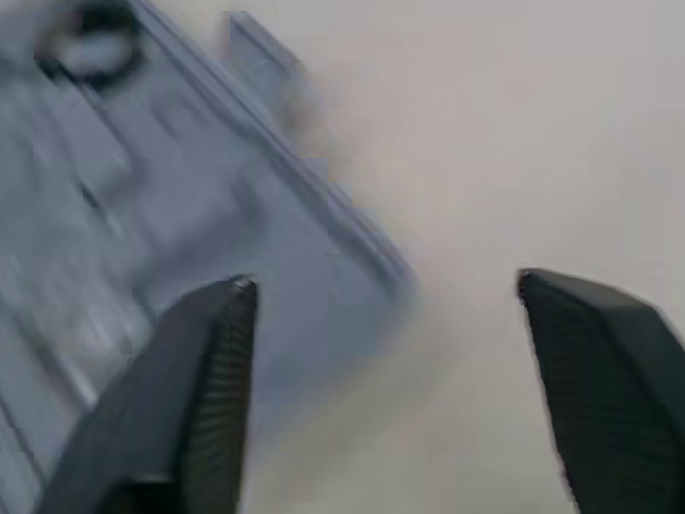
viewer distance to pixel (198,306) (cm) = 8.0
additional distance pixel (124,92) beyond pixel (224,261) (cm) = 3.7
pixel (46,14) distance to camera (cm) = 24.8
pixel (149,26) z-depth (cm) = 24.2
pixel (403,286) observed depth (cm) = 17.7
